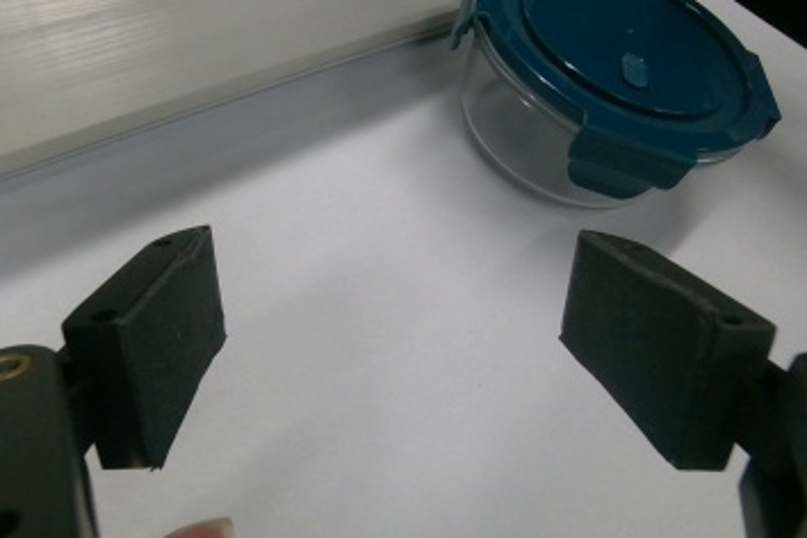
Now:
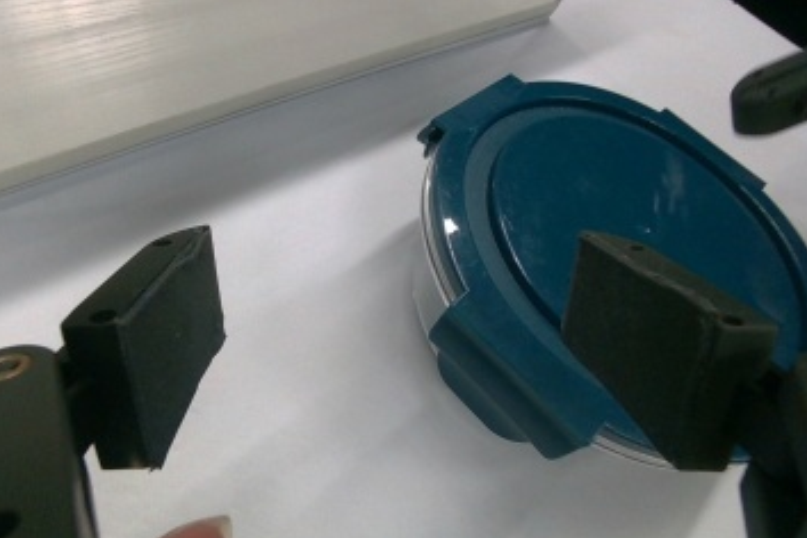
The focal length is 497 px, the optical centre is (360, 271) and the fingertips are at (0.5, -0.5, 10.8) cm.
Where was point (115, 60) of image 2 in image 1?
[83, 55]
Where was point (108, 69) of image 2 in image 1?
[76, 64]
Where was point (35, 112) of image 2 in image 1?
[3, 108]
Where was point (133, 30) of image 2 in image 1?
[103, 26]
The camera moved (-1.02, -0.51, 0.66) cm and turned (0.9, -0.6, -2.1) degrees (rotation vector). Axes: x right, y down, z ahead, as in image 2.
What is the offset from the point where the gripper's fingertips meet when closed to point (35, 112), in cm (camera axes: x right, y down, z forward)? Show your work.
In image 1: (3, 108)
Lens distortion: small, but the shift is too small to rely on once the turn is undone
Estimated depth ~ 20.0 cm
Right of the camera ~ -13.2 cm
Down from the camera ~ -6.5 cm
Offset = (right, down, depth) - fingertips = (-13.2, -6.5, 20.0) - (0.5, -0.5, 10.8) = (-13.7, -6.0, 9.2) cm
If I closed now, would that point be between the fingertips? no
